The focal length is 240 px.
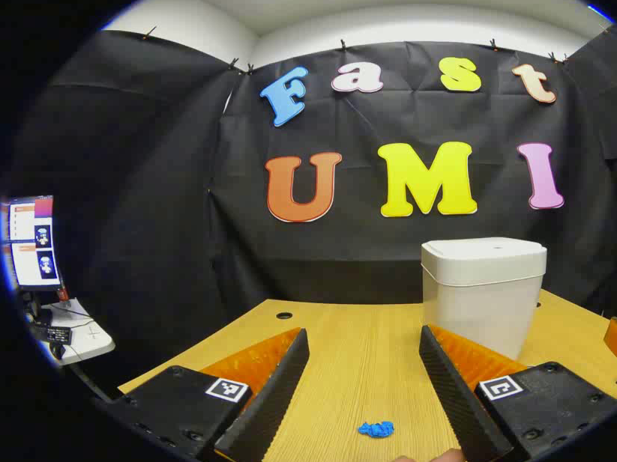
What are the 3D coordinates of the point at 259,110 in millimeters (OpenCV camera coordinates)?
(-275, -654, 1025)

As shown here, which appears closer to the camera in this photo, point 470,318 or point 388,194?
point 470,318

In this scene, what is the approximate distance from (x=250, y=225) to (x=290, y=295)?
35.6 cm

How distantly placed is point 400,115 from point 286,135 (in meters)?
0.492

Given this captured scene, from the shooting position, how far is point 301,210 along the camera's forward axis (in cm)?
93.8

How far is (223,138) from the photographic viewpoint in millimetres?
1018

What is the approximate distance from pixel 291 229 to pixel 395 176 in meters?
0.459

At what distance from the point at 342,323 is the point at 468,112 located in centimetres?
105.3

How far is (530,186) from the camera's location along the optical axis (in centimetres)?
59.4

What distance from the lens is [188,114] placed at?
84.6cm

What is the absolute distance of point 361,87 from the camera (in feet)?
2.911

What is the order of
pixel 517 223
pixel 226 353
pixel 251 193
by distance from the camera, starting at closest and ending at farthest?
pixel 226 353 → pixel 517 223 → pixel 251 193

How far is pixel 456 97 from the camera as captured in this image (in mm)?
746

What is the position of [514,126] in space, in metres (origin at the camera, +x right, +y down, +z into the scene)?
(0.799, -0.508, 0.613)

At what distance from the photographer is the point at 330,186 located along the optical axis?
0.910 meters

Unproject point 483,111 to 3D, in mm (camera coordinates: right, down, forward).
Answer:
(708, -609, 704)

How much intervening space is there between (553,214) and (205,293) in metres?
1.434

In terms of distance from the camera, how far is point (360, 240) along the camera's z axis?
85.5cm

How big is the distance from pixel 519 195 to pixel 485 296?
71.6 centimetres

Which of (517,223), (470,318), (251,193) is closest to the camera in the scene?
(470,318)

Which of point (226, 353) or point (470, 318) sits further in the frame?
point (226, 353)

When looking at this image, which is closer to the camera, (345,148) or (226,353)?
(226,353)

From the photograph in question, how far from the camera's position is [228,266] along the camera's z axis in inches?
38.83
